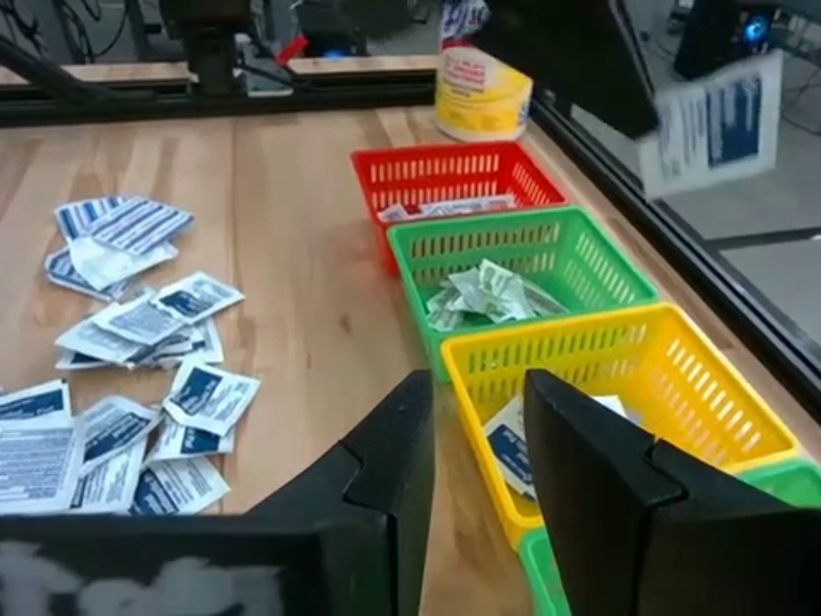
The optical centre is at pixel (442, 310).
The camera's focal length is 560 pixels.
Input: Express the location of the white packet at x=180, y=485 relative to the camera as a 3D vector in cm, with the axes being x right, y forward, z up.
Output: (-13.5, 28.8, -9.4)
